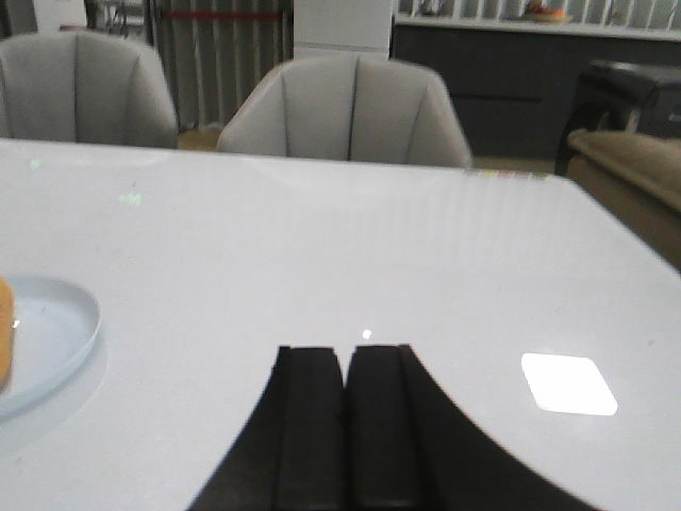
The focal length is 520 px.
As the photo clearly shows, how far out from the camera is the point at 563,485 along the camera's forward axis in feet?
1.040

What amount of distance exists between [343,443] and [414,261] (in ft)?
1.645

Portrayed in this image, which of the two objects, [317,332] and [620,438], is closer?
[620,438]

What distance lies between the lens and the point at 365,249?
1.948 feet

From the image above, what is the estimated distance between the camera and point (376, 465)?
0.077 metres

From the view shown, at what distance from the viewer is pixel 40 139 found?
118.2cm

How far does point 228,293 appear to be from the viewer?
0.491 m

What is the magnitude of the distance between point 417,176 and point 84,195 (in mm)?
486

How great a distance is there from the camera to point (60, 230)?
59.2 cm

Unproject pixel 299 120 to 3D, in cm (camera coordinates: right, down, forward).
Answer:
(-7.6, -24.8, 106.4)

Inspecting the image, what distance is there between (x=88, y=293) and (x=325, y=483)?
43.1cm

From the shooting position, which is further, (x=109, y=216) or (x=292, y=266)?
(x=109, y=216)

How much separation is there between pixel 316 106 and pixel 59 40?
60.5cm

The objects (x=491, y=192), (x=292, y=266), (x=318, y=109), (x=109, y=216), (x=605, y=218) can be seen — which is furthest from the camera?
(x=318, y=109)

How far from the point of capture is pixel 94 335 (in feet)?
1.303

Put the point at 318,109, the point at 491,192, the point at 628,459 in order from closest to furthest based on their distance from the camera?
the point at 628,459, the point at 491,192, the point at 318,109

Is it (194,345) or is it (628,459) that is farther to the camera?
(194,345)

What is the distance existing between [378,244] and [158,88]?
0.750 metres

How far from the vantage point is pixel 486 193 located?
2.549 feet

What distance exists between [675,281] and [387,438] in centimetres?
60.0

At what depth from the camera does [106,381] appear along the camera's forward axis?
37.6 cm

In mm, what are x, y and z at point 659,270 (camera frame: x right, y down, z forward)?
(358, 31, 588)

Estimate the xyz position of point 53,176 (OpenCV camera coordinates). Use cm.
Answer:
(-40.2, -9.5, 75.0)
